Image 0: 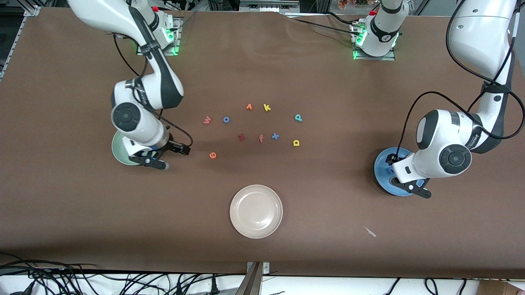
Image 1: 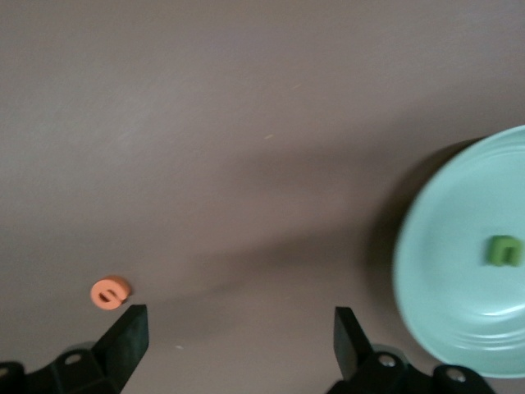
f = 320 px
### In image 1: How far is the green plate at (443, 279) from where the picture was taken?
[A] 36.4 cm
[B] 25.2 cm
[B] 25.2 cm

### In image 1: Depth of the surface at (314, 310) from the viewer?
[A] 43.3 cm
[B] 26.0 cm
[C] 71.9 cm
[B] 26.0 cm

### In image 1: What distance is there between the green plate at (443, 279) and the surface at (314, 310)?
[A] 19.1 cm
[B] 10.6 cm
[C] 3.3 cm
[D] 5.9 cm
[B] 10.6 cm

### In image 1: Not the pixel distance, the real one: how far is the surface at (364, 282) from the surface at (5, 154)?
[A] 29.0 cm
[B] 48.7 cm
[A] 29.0 cm

